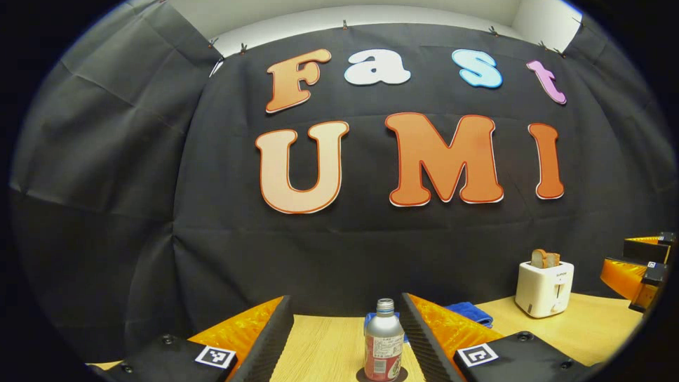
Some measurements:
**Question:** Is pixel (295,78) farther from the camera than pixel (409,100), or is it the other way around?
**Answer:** pixel (295,78)

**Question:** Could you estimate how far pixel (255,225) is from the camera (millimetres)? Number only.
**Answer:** 705

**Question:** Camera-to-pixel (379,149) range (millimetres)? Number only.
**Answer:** 695

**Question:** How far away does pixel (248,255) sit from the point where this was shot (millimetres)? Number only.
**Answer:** 688

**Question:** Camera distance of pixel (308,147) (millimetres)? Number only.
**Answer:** 750

